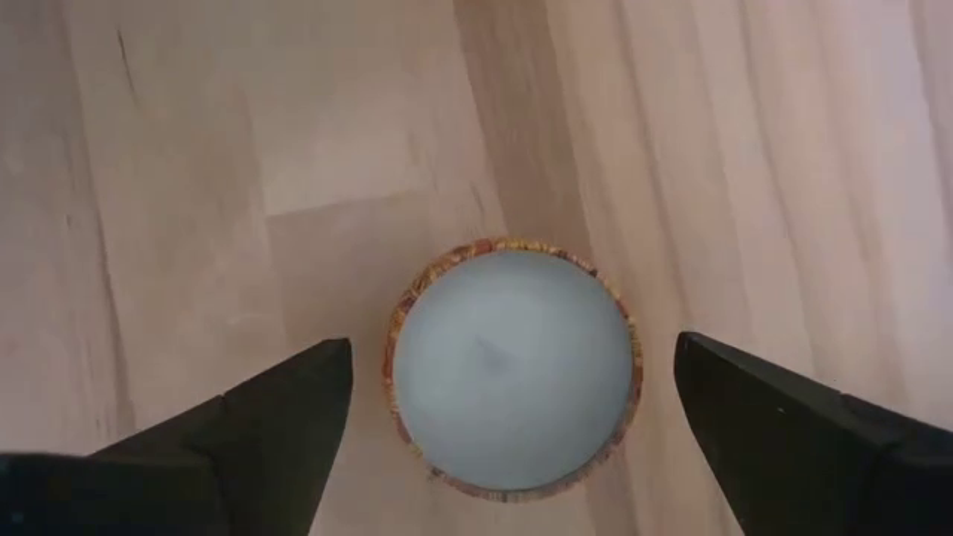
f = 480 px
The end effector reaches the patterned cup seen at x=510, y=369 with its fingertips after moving 2mm to the left, 6mm down and 2mm forward.
